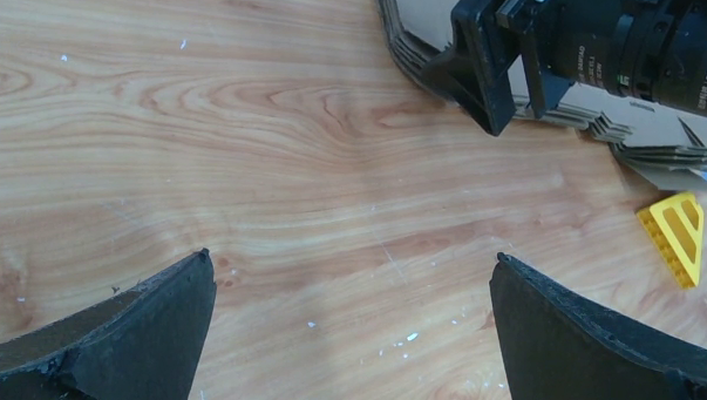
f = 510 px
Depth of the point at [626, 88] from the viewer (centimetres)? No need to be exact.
25
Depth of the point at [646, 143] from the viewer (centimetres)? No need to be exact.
55
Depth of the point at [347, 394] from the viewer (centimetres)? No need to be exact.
27
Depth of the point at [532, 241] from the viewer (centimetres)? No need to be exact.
41
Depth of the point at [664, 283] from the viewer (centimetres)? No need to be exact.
51
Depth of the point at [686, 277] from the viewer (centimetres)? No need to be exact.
52
